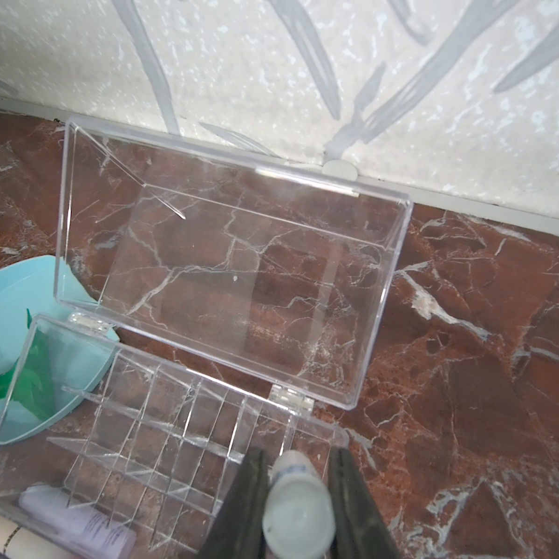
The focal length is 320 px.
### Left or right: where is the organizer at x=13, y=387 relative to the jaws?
Left!

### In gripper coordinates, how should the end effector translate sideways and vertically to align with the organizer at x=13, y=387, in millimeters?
Move 213 millimeters left and 84 millimeters down.

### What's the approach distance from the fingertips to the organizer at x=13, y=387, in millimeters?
About 114 millimeters along the axis.

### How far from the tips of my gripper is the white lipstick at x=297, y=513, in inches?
0.7 inches, roughly.

